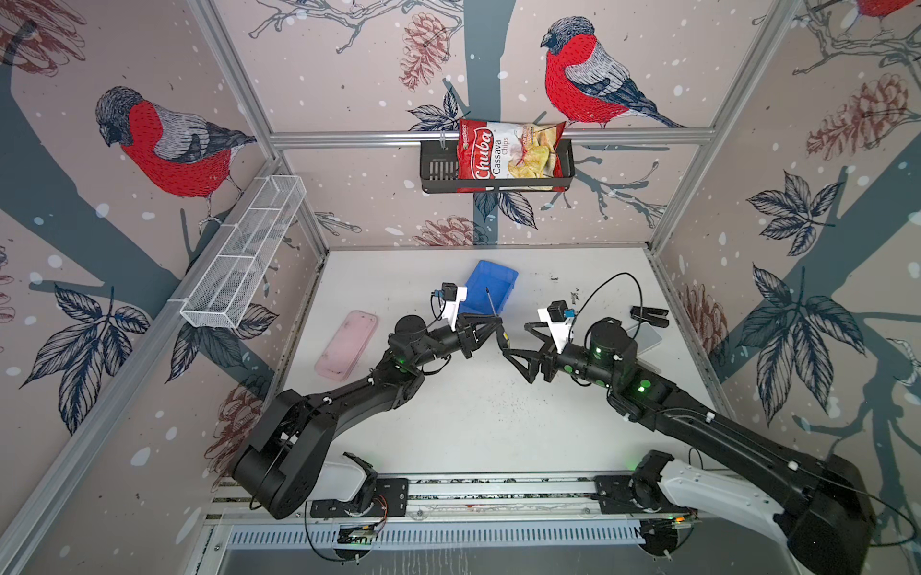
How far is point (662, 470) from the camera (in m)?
0.643
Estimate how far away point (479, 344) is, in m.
0.714
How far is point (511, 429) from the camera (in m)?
0.847
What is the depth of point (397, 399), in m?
0.625
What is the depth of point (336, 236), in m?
1.238
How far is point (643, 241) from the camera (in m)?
1.273
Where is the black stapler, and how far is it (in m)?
(653, 316), 1.021 m
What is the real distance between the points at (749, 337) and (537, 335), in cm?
54.8
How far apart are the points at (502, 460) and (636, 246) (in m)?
0.879
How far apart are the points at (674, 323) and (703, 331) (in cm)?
8.2
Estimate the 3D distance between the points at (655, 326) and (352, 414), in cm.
87.5
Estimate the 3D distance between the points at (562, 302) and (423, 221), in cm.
70.0
